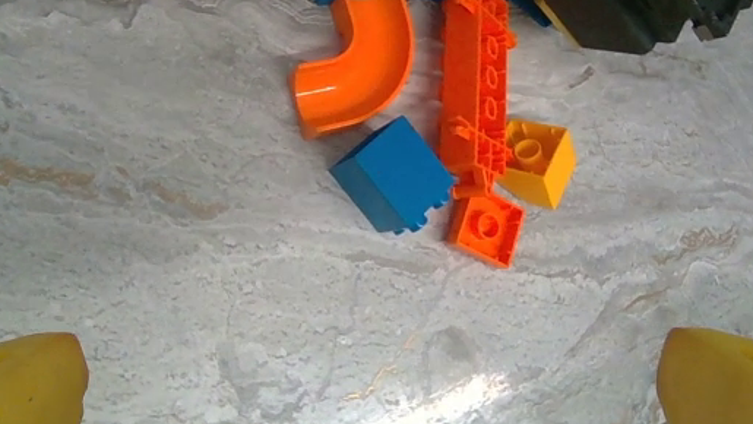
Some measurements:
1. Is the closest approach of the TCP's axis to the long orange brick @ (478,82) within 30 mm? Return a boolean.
false
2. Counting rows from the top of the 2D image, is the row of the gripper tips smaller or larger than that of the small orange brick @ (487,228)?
larger
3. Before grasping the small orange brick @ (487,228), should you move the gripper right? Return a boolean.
true
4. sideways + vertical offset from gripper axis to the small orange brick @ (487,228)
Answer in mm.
right by 59 mm and down by 86 mm
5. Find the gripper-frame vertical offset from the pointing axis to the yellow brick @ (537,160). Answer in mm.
down by 55 mm
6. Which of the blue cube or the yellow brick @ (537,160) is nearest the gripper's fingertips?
the blue cube
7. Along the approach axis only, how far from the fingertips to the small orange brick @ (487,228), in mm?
171 mm
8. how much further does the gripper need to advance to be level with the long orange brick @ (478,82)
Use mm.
186 mm
